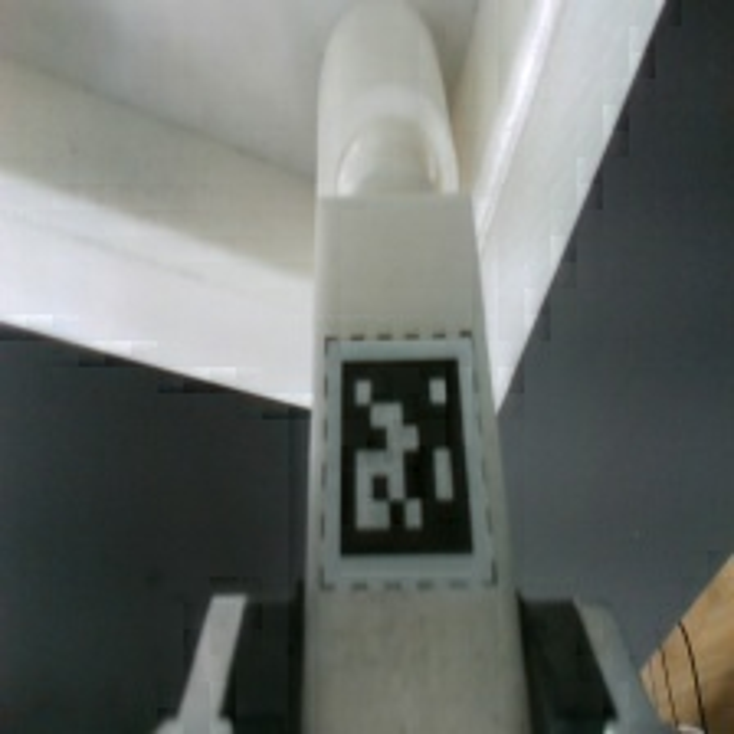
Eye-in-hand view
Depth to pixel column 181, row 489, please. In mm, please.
209 mm
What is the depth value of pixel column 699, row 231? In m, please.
0.171 m
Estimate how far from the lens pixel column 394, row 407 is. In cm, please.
7.8 cm
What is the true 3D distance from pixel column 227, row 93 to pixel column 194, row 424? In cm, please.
8.2 cm
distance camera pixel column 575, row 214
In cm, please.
12.6 cm
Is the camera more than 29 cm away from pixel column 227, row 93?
no
